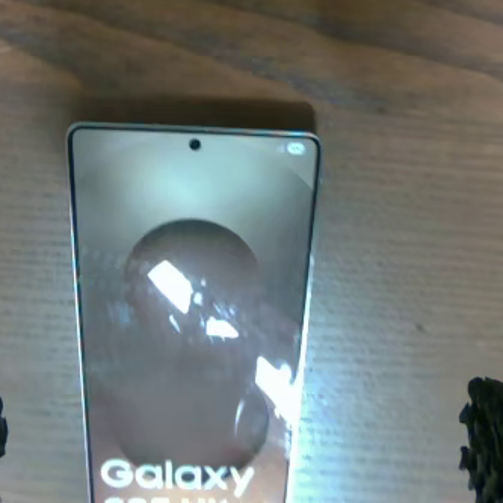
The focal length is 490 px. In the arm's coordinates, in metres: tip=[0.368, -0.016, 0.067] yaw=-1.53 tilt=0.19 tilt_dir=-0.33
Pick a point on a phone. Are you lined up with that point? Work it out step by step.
Phone: at (195, 195)
Going straight down, the gripper lands at: (226, 277)
Offset right in the image ~ -0.010 m
Offset up in the image ~ 0.027 m
Image right, in the arm's axes = (cos(yaw), sin(yaw)) = (cos(-1.53), sin(-1.53)) = (0.041, -0.999)
Image up, in the arm's axes = (-sin(yaw), cos(yaw)) = (0.999, 0.041)
Move = offset right * image right + offset up * image up = -0.010 * (0.041, -0.999) + 0.027 * (0.999, 0.041) = (0.027, 0.011) m
New position = tip + move = (0.368, -0.016) + (0.027, 0.011) = (0.395, -0.005) m
Distance to move = sqrt(0.027**2 + 0.011**2) = 0.029 m
Lined up (within 0.02 m)? 0.029 >= 0.02, so no
